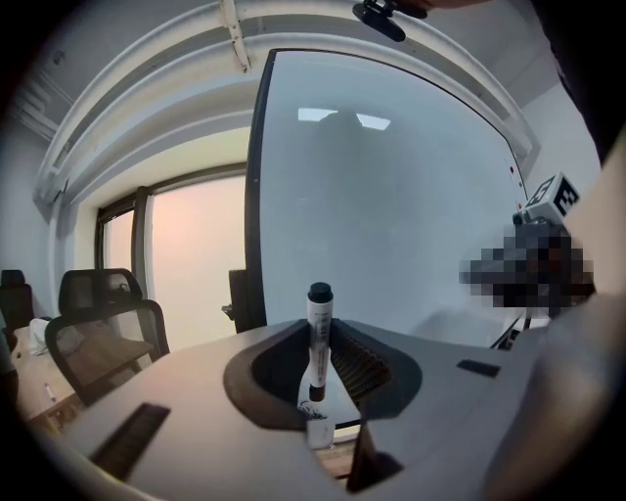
Input: Which one is more distant from the lens: the point at x=356, y=118 or the white marker at pixel x=318, y=329?
Output: The point at x=356, y=118 is more distant.
Input: what is distance between the white marker at pixel x=318, y=329 and the point at x=421, y=312
Output: It comes to 0.208 meters.
Input: Which is farther away in this picture, the point at x=363, y=293 or the point at x=232, y=199?
Output: It would be the point at x=232, y=199.
Input: Q: distance between the point at x=363, y=293 and the point at x=369, y=264?
Output: Close to 0.039 meters.
Input: How much distance separates the camera from the point at x=295, y=252?
Output: About 0.182 meters from the camera.
Input: how far apart the point at x=232, y=199 and the point at x=351, y=227
Output: Around 0.946 meters.
Input: distance from camera to the point at x=351, y=227?
Output: Roughly 0.192 meters.
Input: Determine the distance from the point at x=356, y=118 to the point at x=295, y=252.
Output: That's roughly 0.252 meters.
